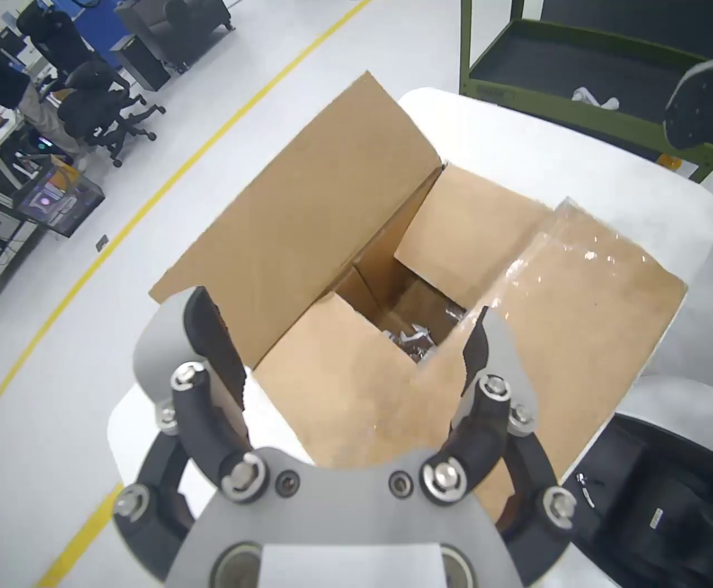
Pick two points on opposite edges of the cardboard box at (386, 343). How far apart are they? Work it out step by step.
Real span: about 31.1 cm
Edges: (305, 448), (507, 189)
Span in pixels = sqrt((507 - 305)^2 + (448 - 189)^2) = 328 px
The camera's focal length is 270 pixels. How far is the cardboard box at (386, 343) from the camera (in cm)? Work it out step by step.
Distance = focal length * real span / span in pixels = 270 * 31.1 / 328 = 25.6 cm
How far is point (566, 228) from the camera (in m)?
0.22
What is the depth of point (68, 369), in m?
1.49
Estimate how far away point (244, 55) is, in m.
2.25
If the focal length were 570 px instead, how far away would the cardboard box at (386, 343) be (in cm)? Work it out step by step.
Distance = focal length * real span / span in pixels = 570 * 31.1 / 328 = 54.0 cm
